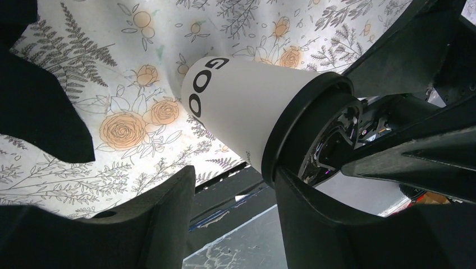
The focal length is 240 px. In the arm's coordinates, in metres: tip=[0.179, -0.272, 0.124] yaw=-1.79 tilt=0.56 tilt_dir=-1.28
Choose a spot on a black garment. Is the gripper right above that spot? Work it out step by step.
Black garment: pixel (40, 120)
Where the gripper would land: (193, 114)
Offset right in the image ≈ -0.105 m
Offset up in the image ≈ 0.015 m (measured in the arm's xy plane; from this camera angle, the point appears below the landing spot)
Image right, in the arm's axes = (cos(yaw), sin(yaw)) = (cos(-1.79), sin(-1.79)) = (-0.217, -0.976)
Image up, in the arm's axes = (-sin(yaw), cos(yaw)) = (0.976, -0.217)
Move = offset right × image right + offset up × image up = -0.105 × (-0.217, -0.976) + 0.015 × (0.976, -0.217) = (0.037, 0.099) m
New position = tip + move = (0.179, -0.272) + (0.037, 0.099) = (0.216, -0.173) m
Distance to move = √(0.037² + 0.099²) = 0.106 m
Lined up (within 0.02 m)? 0.106 ≥ 0.02, so no
